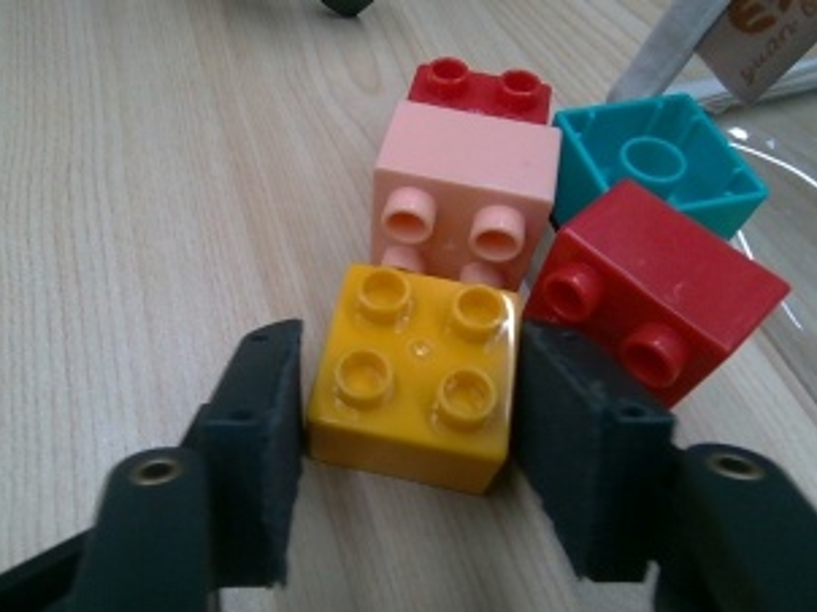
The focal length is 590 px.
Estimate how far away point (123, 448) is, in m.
0.107
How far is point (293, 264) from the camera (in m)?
0.130
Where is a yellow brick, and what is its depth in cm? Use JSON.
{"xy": [407, 407], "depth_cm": 8.2}
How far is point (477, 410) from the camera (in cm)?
8.2
